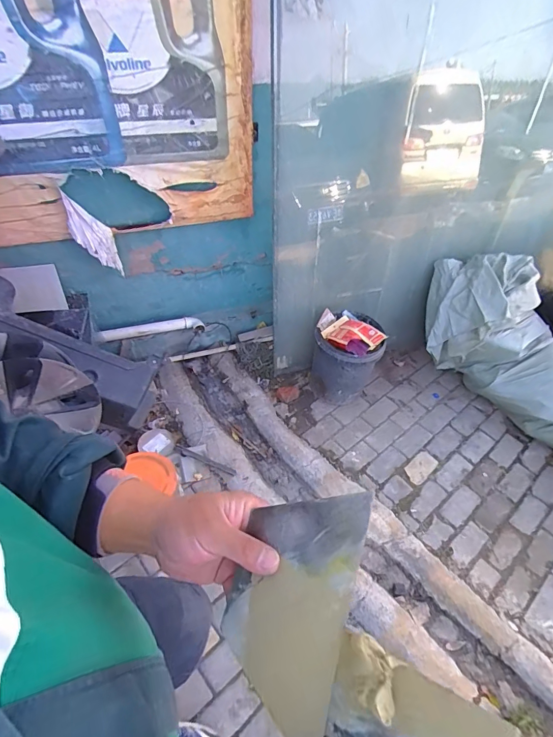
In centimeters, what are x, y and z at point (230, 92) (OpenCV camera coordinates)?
(-16.2, -95.9, 134.4)

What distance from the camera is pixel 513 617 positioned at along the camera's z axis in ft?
4.354

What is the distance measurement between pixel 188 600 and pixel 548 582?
137.2cm

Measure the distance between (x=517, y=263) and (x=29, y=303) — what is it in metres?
2.127

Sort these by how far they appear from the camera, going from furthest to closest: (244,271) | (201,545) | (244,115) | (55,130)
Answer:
(244,271), (244,115), (55,130), (201,545)

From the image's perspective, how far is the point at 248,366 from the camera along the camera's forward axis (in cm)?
200.5

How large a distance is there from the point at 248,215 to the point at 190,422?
3.134 ft

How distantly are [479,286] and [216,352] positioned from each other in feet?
4.221

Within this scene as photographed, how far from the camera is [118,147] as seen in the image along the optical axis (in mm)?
1347

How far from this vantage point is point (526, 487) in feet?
5.454

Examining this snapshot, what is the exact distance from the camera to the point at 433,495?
63.13 inches

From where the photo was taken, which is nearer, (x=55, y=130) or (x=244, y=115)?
(x=55, y=130)

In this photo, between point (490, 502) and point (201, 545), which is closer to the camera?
point (201, 545)

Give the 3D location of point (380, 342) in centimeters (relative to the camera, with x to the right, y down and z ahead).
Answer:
(43.1, -10.6, 162.3)

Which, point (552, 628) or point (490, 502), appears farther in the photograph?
point (490, 502)

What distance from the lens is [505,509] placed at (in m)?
1.592

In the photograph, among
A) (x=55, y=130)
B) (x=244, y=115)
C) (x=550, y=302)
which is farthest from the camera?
(x=550, y=302)

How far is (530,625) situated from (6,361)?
189.7 centimetres

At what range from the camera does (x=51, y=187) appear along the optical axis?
136.4 cm

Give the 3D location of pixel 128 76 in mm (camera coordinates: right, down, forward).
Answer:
(-469, -926, 1225)

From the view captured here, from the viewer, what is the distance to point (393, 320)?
2057 millimetres

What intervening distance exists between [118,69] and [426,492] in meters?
1.861

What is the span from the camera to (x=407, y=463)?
5.551 feet
